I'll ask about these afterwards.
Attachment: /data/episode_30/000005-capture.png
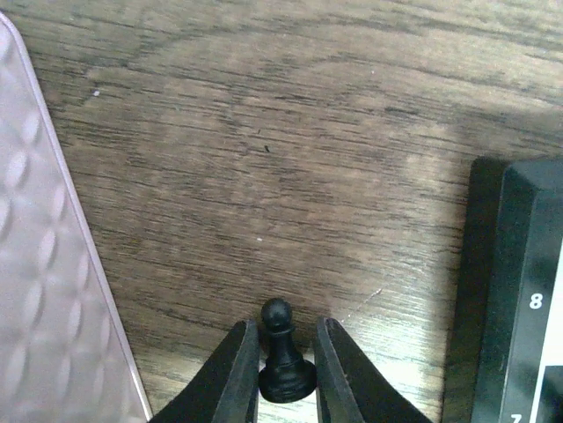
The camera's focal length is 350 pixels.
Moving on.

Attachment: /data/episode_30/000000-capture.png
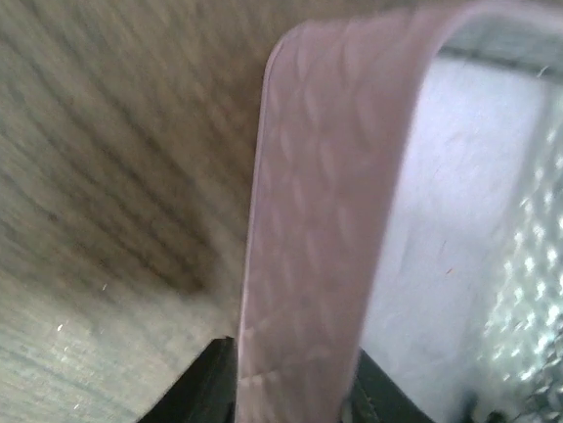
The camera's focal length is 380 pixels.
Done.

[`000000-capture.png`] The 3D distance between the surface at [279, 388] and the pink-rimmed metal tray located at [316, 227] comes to 4.0 cm.
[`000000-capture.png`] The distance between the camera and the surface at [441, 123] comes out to 11.4 cm.
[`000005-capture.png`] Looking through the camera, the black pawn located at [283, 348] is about 7.3 cm away.
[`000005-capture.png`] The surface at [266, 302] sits 9.4 cm from the camera.
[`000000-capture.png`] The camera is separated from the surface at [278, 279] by 8.7 cm.
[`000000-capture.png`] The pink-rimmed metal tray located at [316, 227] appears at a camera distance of 7.5 cm.
